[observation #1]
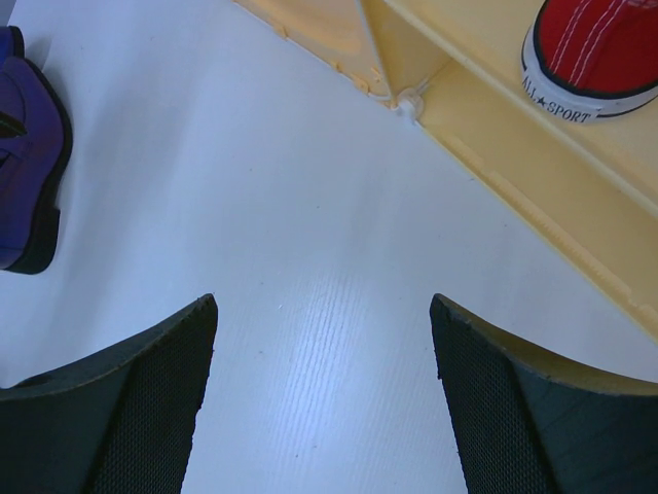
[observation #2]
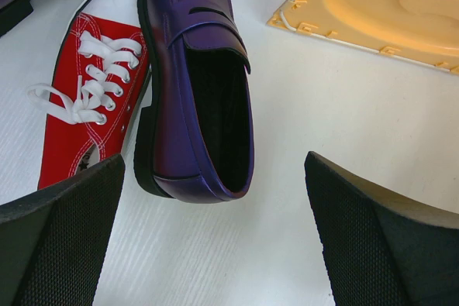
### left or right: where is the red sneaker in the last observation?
Left.

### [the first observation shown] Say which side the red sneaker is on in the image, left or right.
Right.

